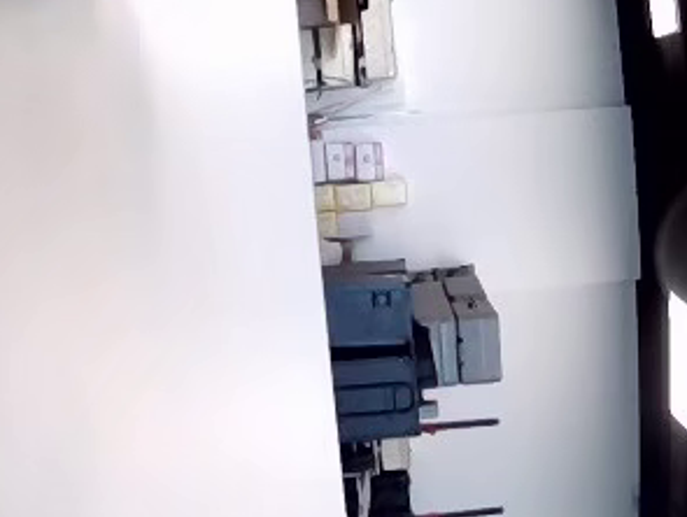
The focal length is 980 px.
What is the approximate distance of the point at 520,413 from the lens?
4.779 m

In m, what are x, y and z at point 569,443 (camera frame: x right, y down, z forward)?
(1.141, 0.938, 4.774)

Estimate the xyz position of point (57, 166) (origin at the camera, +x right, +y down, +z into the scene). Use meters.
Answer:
(-0.040, -0.013, 0.130)

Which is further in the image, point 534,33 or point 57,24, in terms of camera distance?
point 534,33

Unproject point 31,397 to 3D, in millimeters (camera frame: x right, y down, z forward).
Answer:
(-38, 17, 113)

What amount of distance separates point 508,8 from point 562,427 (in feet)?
6.809

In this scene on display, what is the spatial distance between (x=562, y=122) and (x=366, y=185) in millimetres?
997

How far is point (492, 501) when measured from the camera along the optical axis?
495.6 centimetres

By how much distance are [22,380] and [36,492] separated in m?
0.014

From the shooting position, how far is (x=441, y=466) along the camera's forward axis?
495.2 centimetres

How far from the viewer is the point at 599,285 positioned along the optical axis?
4555 millimetres

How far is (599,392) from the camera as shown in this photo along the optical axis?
4673mm

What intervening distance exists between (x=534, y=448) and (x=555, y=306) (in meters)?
0.764

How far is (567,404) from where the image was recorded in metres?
4.720

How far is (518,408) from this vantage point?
15.665ft

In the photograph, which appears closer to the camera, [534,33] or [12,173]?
[12,173]

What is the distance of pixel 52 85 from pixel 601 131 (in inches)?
177.74

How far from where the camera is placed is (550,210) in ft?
14.992

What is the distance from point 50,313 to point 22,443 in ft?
0.069

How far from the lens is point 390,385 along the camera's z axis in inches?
167.55
